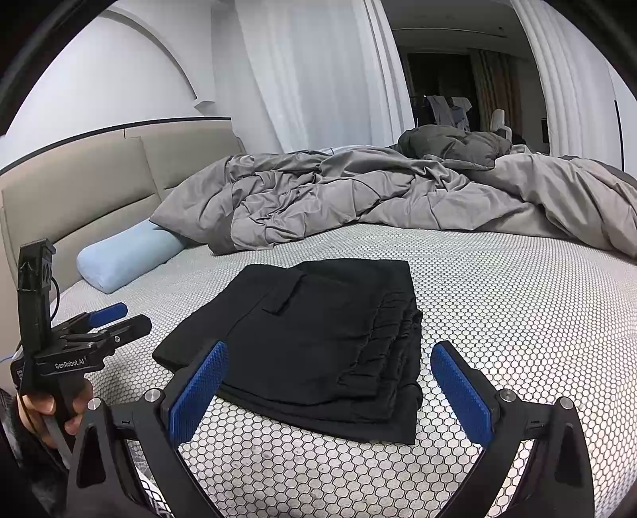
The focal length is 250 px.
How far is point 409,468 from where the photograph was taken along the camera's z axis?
0.12m

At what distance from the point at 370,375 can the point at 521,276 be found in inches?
12.02

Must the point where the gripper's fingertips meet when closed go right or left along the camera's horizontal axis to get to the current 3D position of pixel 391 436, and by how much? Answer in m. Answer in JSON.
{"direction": "right", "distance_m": 0.048}

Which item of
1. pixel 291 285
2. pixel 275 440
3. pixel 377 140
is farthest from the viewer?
pixel 377 140

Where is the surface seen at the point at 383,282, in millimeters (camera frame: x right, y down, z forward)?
(82, 17, 340)

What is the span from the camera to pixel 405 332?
24.3 cm

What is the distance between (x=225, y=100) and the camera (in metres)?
1.88

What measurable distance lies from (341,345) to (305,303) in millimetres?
91

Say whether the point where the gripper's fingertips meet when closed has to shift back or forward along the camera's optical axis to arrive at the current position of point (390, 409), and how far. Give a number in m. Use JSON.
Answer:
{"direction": "forward", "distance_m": 0.038}

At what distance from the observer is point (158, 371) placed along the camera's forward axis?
0.24m

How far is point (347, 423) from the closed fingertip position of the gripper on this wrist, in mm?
93

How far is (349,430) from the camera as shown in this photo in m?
0.16

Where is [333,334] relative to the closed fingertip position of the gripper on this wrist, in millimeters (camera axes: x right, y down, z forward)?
(9, 34, 133)

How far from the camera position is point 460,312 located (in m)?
0.27

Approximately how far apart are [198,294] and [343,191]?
46.2 centimetres

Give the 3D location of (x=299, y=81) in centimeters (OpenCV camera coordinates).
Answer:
(-22.7, -170.2, 172.7)

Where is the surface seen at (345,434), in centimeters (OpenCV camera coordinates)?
(1.6, 12.5, 15.7)

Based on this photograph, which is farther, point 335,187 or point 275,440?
point 335,187

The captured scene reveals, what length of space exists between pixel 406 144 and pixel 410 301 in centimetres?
67.0

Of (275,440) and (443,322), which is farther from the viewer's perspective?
(443,322)

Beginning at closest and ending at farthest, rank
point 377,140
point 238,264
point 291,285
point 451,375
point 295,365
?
point 451,375 → point 295,365 → point 291,285 → point 238,264 → point 377,140

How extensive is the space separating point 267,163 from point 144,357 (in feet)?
2.60

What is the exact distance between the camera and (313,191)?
27.56 inches

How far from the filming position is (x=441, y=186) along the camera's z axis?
56.4cm

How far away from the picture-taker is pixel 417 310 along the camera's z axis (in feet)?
0.91

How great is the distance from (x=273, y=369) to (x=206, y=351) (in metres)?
0.15

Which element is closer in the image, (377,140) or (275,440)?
(275,440)
